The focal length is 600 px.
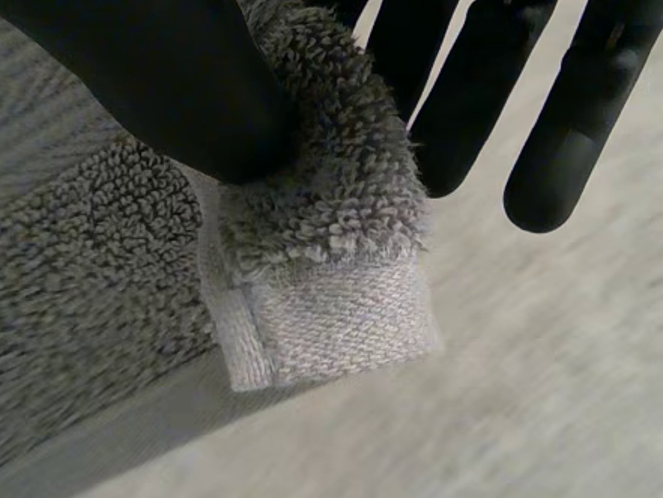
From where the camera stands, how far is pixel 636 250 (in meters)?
0.656

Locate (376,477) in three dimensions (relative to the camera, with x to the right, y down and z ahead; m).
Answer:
(0.045, 0.223, 0.590)

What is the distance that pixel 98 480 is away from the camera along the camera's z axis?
0.527 metres

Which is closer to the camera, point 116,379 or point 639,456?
point 116,379

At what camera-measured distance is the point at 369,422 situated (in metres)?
0.585

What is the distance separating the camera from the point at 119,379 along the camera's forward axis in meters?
0.524

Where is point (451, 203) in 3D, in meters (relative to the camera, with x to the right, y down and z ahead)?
(0.122, -0.046, 0.596)

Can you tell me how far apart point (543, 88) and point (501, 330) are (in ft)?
0.857

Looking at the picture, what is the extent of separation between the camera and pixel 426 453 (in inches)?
23.72

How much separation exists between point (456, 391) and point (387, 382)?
0.076 m

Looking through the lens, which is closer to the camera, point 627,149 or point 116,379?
point 116,379

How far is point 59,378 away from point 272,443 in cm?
19.5

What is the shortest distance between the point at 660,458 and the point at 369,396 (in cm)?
36.7

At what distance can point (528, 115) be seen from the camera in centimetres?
61.3

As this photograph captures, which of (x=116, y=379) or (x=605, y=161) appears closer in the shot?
(x=116, y=379)

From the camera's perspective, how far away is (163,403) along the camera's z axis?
1.759ft

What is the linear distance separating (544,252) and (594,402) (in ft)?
0.588

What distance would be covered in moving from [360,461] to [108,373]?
24.8 centimetres

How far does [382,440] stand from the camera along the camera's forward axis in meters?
0.590

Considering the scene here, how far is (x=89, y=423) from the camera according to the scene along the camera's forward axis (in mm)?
522

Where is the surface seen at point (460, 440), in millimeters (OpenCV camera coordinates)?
(133, 195, 612)
